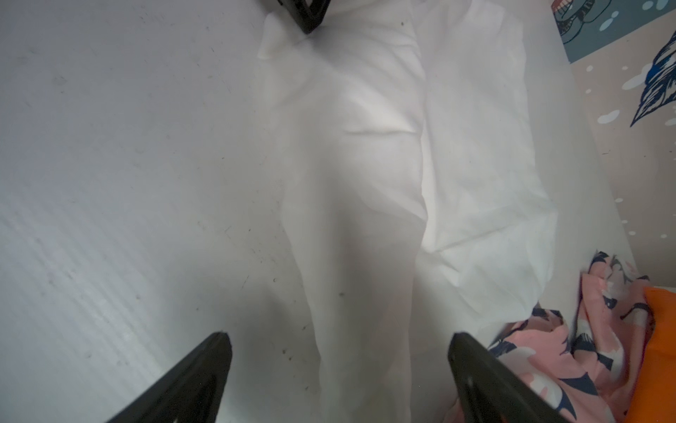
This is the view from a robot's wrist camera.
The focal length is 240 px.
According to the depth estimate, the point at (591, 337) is 0.33m from the camera.
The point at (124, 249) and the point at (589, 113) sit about 0.69m from each other.
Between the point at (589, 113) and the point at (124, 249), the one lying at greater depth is the point at (589, 113).
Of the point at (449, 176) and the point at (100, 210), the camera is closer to the point at (100, 210).
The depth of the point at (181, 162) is 0.13m.
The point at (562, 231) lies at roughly 0.35m from the camera.
